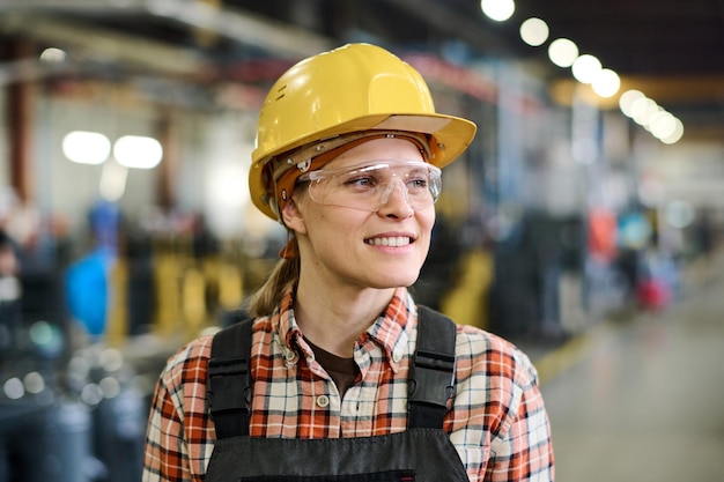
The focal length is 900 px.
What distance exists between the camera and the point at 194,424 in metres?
1.54

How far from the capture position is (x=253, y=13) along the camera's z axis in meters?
16.2

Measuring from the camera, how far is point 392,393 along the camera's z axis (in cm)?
148

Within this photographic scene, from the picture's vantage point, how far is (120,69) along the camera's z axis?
32.7ft

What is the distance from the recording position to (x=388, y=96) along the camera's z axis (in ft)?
5.09

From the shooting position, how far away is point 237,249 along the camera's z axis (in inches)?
589

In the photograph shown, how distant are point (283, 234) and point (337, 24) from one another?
13.3 feet

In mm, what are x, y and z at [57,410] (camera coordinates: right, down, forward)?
(-1425, 795, 4191)

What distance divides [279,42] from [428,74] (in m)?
2.15

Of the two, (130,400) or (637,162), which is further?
(637,162)

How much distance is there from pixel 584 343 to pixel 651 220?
345 inches

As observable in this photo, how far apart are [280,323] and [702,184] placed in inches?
1591

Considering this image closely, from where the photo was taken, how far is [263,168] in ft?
5.60

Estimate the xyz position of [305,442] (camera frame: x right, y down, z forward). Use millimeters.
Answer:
(-90, 324, 1443)

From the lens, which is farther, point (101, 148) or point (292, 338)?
point (101, 148)

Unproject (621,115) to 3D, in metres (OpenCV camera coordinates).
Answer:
(6.70, -3.25, 23.12)

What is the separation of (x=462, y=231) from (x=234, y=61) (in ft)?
17.3

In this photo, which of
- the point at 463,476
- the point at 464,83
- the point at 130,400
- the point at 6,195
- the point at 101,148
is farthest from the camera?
the point at 101,148

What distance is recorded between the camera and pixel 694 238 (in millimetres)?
29703

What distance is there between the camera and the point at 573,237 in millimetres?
11242

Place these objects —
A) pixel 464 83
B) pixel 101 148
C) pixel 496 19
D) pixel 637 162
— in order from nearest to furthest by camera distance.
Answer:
pixel 496 19 < pixel 464 83 < pixel 101 148 < pixel 637 162

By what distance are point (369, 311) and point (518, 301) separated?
868cm

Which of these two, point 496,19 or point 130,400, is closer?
point 130,400
